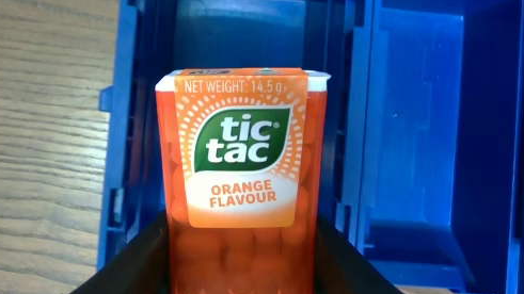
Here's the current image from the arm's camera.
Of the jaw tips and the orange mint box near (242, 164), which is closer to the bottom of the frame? the jaw tips
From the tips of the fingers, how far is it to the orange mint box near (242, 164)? ~25 millimeters
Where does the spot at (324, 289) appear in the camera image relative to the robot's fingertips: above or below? below
